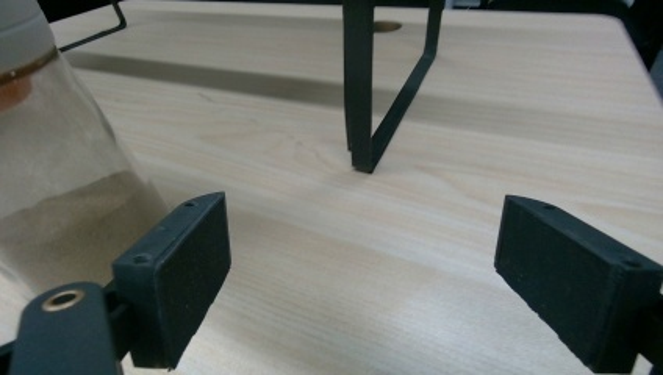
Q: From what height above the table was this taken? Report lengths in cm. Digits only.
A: 7.5
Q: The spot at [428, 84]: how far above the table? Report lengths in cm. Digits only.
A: 0.0
